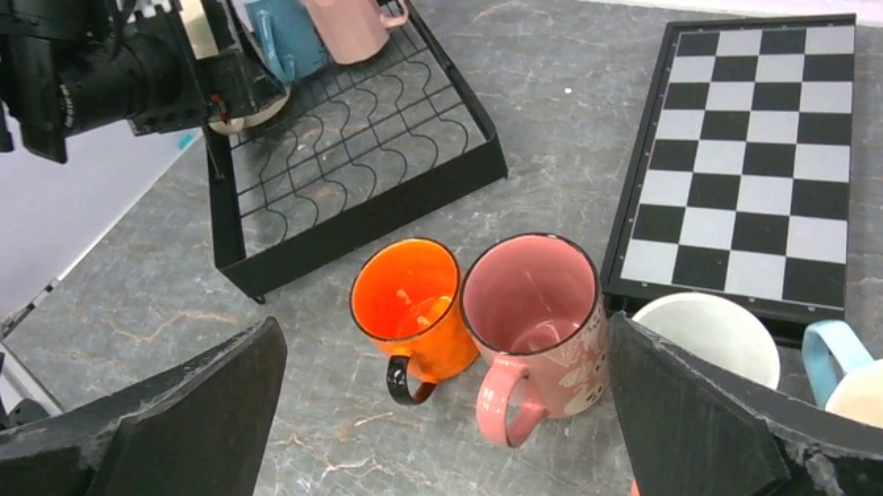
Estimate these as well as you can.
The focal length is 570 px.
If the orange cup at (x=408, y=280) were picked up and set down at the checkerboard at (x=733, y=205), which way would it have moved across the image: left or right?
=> Right
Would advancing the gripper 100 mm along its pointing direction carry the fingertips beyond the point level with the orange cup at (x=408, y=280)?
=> Nope
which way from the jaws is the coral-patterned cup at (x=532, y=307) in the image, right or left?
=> Right
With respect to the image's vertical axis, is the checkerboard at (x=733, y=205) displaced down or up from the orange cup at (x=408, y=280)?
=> Up
